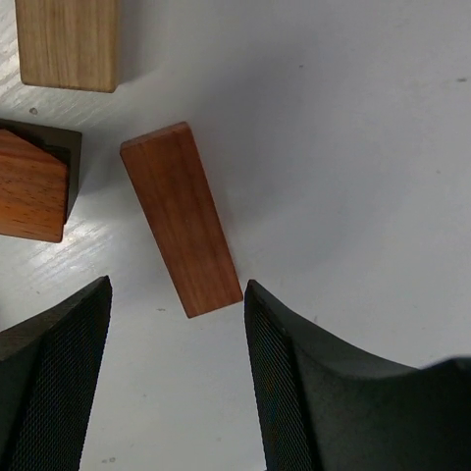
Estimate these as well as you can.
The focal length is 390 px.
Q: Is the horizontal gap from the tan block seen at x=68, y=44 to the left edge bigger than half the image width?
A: no
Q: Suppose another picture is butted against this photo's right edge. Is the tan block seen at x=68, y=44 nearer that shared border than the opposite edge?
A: no
